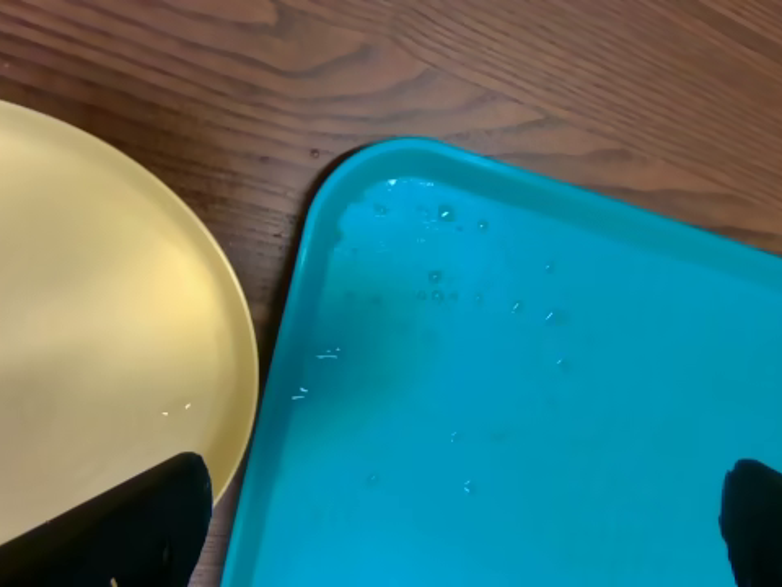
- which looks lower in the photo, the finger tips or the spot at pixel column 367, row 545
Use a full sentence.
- In the photo, the spot at pixel column 367, row 545 appears lower than the finger tips.
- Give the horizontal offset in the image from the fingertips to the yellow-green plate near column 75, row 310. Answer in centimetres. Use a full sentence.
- Compared with the fingertips, the yellow-green plate near column 75, row 310 sits off to the side by 14.7 cm to the left.
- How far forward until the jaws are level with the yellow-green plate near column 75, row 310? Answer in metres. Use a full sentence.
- Looking down the gripper's axis, the fingertips are behind the yellow-green plate near column 75, row 310 by 0.104 m.
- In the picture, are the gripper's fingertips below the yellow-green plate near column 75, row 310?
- Yes.
